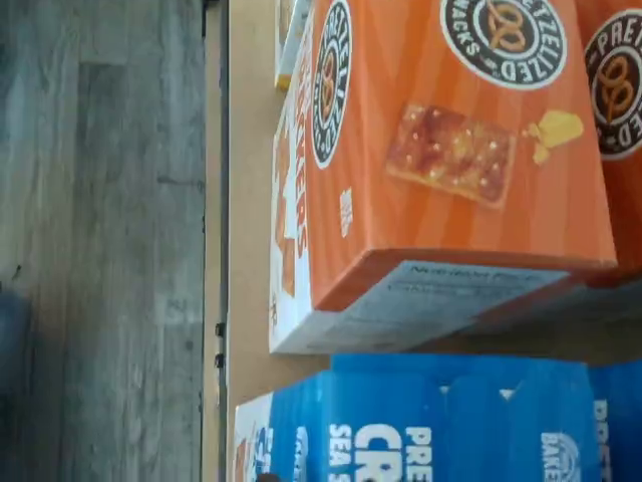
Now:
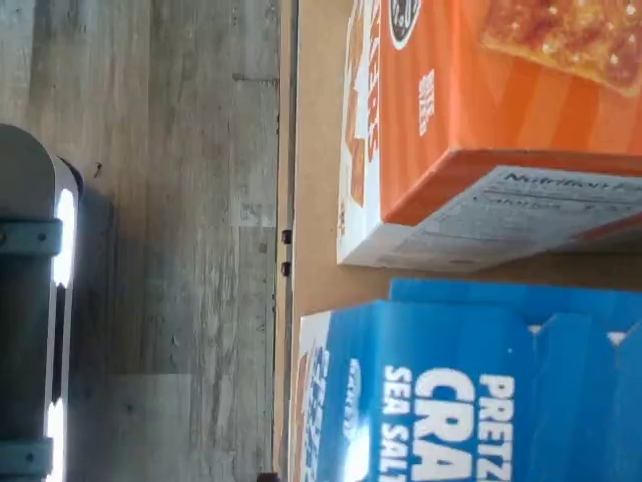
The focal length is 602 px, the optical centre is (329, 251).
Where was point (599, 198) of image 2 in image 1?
[484, 284]
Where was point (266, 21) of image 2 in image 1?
[191, 129]
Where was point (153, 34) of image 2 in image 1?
[79, 139]
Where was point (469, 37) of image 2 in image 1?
[376, 165]
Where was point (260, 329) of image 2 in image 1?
[186, 430]
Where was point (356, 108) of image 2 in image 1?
[285, 213]
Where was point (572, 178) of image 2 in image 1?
[461, 269]
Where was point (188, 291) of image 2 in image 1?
[109, 394]
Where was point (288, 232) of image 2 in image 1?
[222, 325]
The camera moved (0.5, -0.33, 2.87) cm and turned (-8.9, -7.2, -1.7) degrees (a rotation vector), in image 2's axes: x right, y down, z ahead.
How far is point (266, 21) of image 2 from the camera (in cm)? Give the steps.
In image 1: (191, 129)
Lens distortion: small
Without the rotation = (191, 129) rotated by (8.9, 7.2, 1.7) degrees = (270, 28)
Parallax in y = 28 - 21 = 7 px, too small to triangulate
Depth by eye ≈ 109.1 cm
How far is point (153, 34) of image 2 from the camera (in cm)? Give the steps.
In image 1: (79, 139)
Lens distortion: small
Without the rotation = (79, 139) rotated by (8.9, 7.2, 1.7) degrees = (160, 39)
Parallax in x = 160 - 153 = 7 px, too small to triangulate
Depth by eye ≈ 106.7 cm
